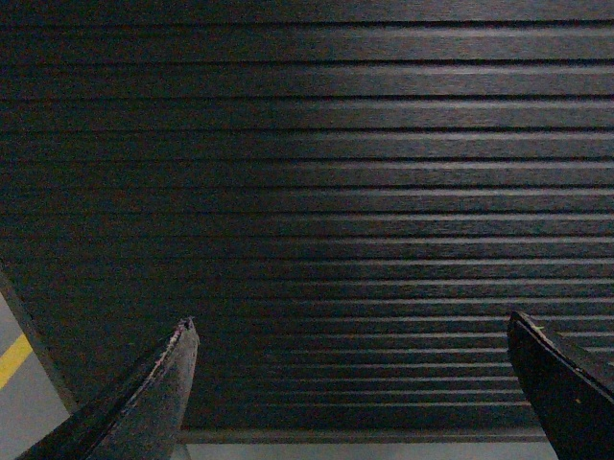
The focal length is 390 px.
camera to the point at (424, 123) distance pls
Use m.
That's 0.277 m.
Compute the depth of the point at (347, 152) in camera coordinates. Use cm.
Estimated at 28.5 cm.
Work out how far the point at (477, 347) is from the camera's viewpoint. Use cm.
37.8 cm from the camera.
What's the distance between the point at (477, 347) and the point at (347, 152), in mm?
About 235 mm apart.
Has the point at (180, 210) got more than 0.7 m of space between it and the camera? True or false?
false
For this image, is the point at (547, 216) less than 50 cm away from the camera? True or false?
true
